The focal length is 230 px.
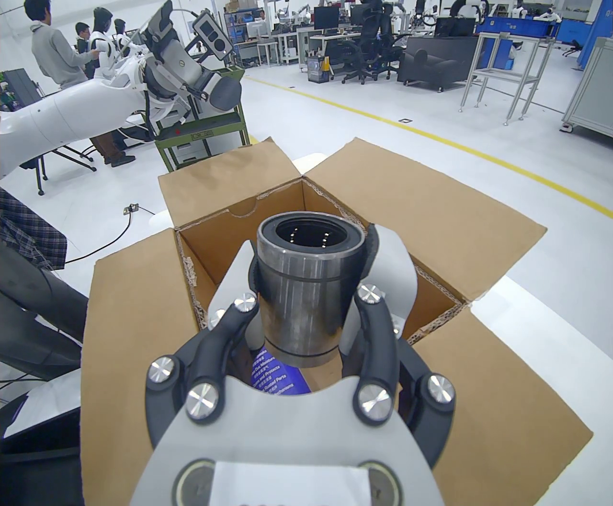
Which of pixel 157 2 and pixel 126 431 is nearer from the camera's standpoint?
pixel 126 431

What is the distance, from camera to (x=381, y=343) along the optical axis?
6.8cm

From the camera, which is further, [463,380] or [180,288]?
[180,288]

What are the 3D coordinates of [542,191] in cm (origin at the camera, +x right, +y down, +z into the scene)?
(161.2, -35.5, 137.2)

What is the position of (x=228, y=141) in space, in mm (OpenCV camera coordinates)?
(-544, -813, 1776)

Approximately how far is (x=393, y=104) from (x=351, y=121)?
732 mm

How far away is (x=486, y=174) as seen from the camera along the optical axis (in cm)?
155.9

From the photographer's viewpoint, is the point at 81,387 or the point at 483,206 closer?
the point at 81,387

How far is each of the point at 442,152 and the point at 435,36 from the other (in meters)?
2.160

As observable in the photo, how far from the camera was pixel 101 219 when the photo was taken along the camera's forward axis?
1.612 meters

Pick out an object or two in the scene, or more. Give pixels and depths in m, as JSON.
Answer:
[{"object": "hollow bore", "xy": [302, 306], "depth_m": 0.100}]

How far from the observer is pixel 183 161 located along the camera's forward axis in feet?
5.742

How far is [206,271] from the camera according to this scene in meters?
0.409

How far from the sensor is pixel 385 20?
3.027m

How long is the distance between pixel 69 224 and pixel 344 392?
7.526ft

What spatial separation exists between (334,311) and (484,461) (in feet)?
0.520

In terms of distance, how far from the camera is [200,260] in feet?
1.274

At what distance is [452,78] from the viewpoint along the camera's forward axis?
2771mm
